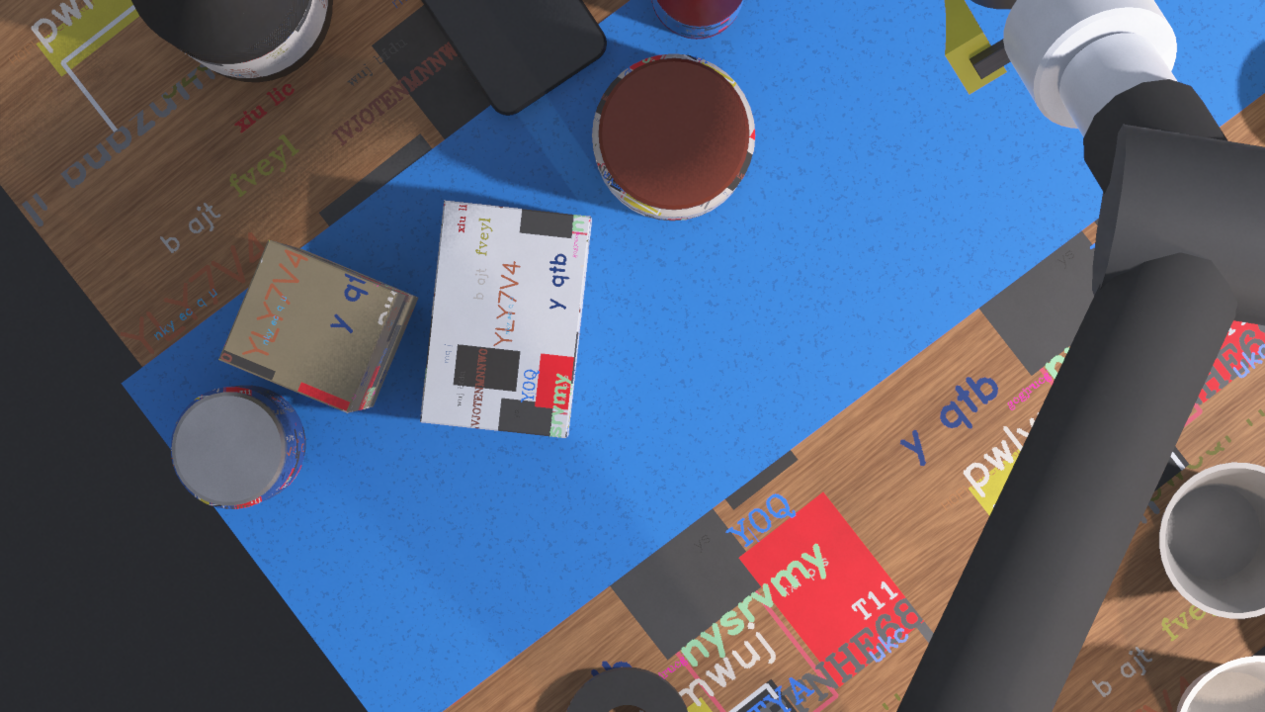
Operator: Please tell me the depth of the box at (318, 327) as seen from the camera.
1) 2.13 m 2) 1.08 m
Robot: 1)
Operator: Please tell me the depth of the point at (1159, 612) as seen from the camera.
1) 4.74 m 2) 2.34 m
Robot: 2)
Operator: Please tell me the depth of the jar at (237, 446) as seen from the camera.
1) 4.90 m 2) 2.23 m
Robot: 2)
